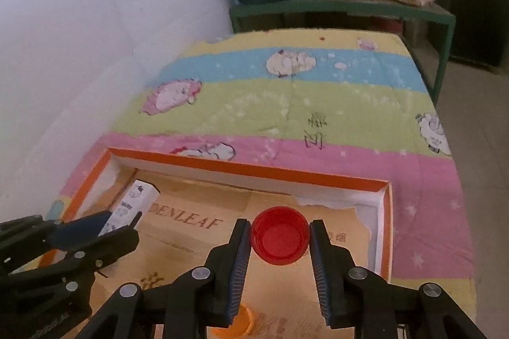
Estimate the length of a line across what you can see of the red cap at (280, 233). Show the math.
Real size: about 3.0 cm
Edges: (280, 206), (280, 265)
Size in pixels = 265 - 206 = 59 px
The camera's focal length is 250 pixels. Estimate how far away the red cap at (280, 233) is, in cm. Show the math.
Depth = focal length * real size / size in pixels = 250 * 3.0 / 59 = 12.7 cm
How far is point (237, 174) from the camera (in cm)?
20.6
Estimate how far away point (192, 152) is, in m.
0.260
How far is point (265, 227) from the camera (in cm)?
12.1
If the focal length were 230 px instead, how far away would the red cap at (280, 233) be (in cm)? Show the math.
Depth = focal length * real size / size in pixels = 230 * 3.0 / 59 = 11.7 cm
